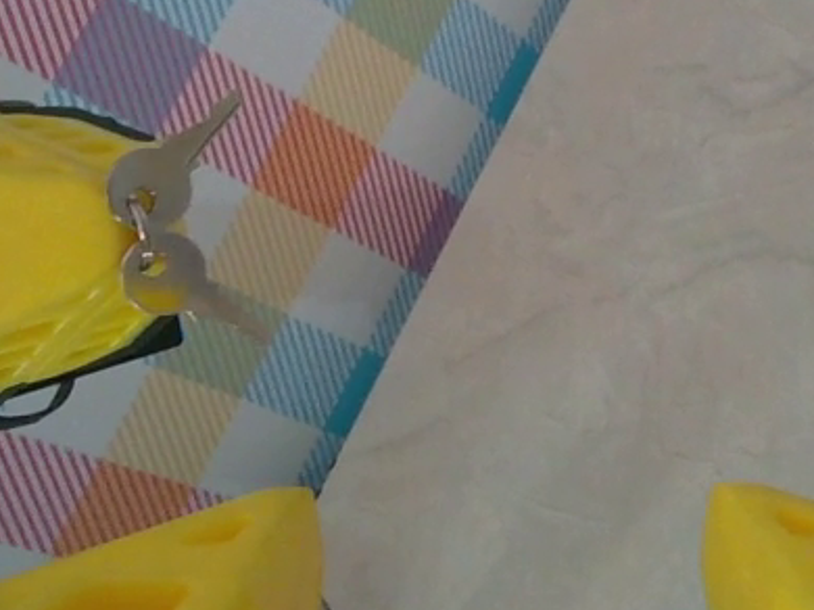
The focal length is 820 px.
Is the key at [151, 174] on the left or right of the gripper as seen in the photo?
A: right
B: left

B: left

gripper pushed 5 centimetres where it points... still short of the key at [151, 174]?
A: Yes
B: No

A: Yes

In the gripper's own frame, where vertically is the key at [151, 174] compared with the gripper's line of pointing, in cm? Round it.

2 centimetres up.

